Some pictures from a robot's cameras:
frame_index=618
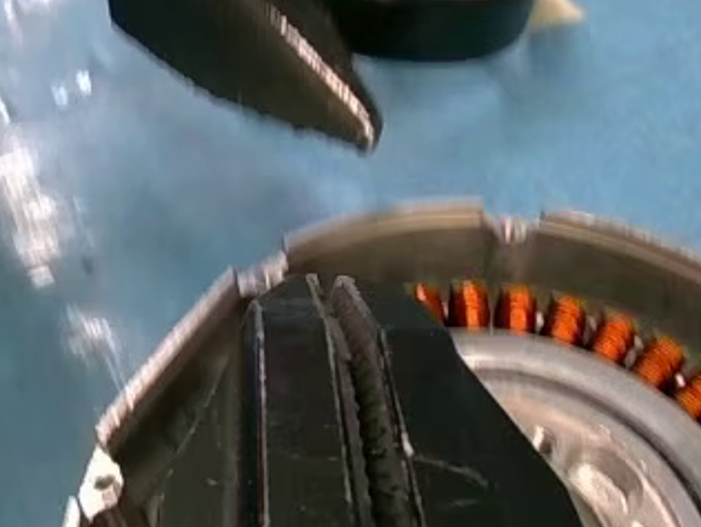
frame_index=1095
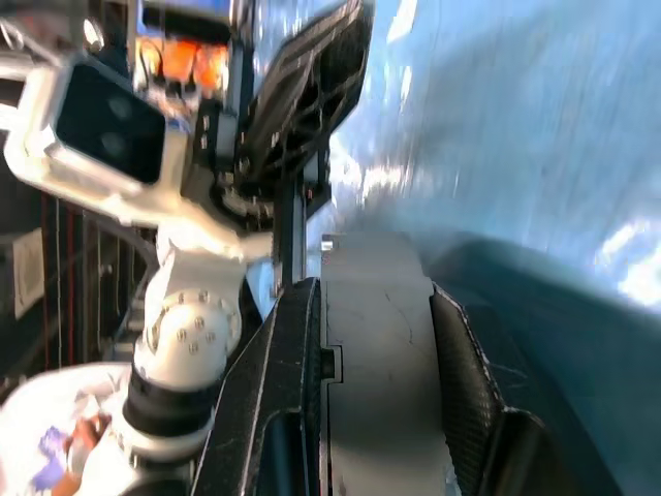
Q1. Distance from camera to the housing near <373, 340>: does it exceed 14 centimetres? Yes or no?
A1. no

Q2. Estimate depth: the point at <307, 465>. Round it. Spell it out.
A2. six centimetres

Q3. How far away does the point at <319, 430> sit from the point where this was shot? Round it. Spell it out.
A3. seven centimetres

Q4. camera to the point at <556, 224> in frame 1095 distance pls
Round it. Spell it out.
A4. nine centimetres

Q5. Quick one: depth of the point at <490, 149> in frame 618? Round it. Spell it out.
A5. eighteen centimetres

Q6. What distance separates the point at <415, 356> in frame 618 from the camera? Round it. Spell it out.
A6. eight centimetres

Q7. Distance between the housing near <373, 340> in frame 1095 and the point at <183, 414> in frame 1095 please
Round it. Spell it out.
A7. twenty centimetres

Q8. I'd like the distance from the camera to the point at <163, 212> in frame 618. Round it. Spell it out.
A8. seventeen centimetres

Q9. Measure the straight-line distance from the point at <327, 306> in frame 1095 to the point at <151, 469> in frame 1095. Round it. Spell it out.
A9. twenty-two centimetres

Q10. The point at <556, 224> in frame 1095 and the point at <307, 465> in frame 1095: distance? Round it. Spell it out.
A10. seven centimetres

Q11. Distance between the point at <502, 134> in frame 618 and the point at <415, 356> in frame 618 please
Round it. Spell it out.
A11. twelve centimetres

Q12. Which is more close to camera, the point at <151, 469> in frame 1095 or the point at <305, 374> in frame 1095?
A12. the point at <305, 374> in frame 1095

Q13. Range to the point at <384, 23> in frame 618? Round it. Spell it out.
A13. seventeen centimetres

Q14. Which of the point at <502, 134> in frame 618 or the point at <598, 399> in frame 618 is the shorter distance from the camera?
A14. the point at <598, 399> in frame 618

